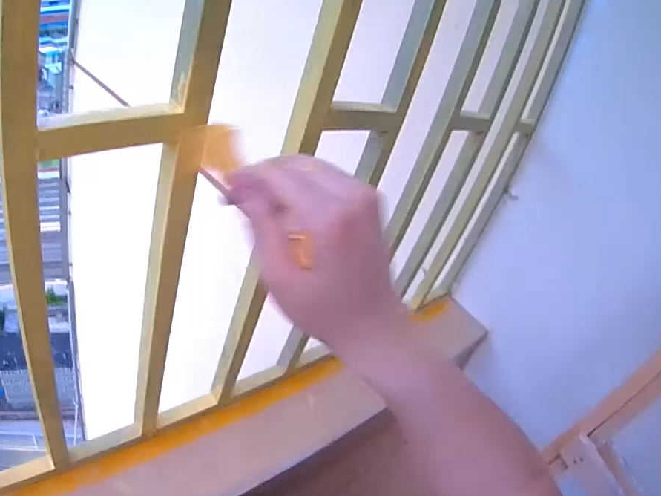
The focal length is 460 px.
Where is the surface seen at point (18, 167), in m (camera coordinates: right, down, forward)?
(-0.178, -0.053, 0.220)

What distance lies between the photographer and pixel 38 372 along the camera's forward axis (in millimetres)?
325

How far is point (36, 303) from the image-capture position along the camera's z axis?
28.1 centimetres

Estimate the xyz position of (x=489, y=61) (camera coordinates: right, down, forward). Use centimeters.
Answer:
(23.6, -26.1, 58.4)

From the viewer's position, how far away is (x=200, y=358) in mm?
910

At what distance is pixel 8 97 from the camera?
19.3 cm

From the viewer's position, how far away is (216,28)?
26.6 cm

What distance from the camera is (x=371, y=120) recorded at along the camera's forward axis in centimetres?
45.8

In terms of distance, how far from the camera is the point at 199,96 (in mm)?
287

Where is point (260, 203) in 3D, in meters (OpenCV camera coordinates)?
(-0.037, -0.024, 0.244)

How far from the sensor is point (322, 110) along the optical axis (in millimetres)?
382

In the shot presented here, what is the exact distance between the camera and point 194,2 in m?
0.253
